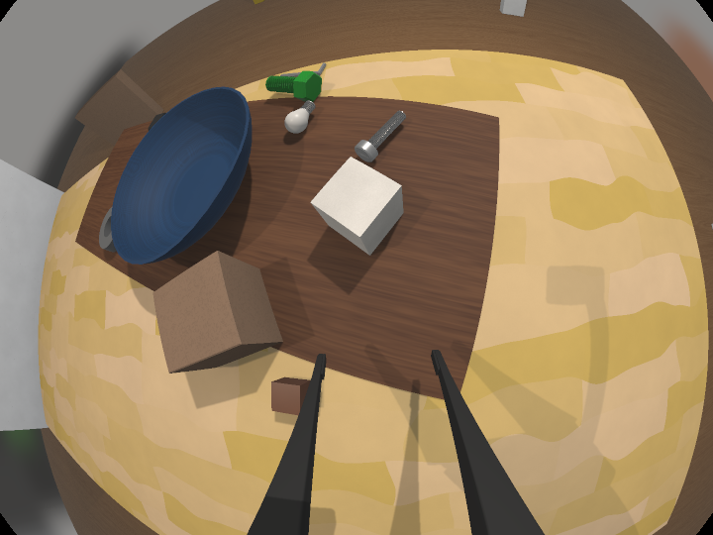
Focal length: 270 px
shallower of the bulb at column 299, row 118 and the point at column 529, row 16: bulb at column 299, row 118
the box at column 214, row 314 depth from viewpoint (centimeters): 14.9
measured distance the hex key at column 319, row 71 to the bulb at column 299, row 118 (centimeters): 9.7
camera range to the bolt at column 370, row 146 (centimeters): 20.0
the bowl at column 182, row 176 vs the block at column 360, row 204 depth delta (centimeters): 9.5
